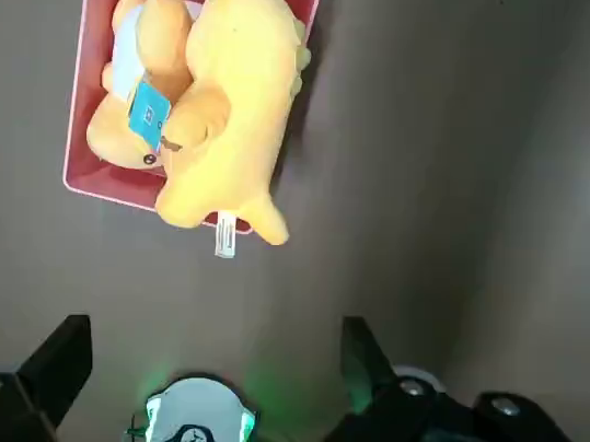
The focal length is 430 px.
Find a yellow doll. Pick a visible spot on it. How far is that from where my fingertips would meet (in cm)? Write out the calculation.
Where the fingertips would meet: at (219, 323), depth ≈ 15.6 cm
Yellow doll: at (247, 56), depth ≈ 39.2 cm
Ahead = object depth - fingertip depth = 39.2 - 15.6 = 23.6 cm
Right of the fingertips ≈ 1.4 cm
Down from the fingertips ≈ -17.0 cm
Distance = sqrt(ahead^2 + right^2 + down^2) = sqrt(23.6^2 + 1.4^2 + (-17.0)^2) = 29.1 cm
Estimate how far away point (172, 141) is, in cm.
37.8
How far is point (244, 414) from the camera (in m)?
0.71
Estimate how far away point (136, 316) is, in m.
0.69
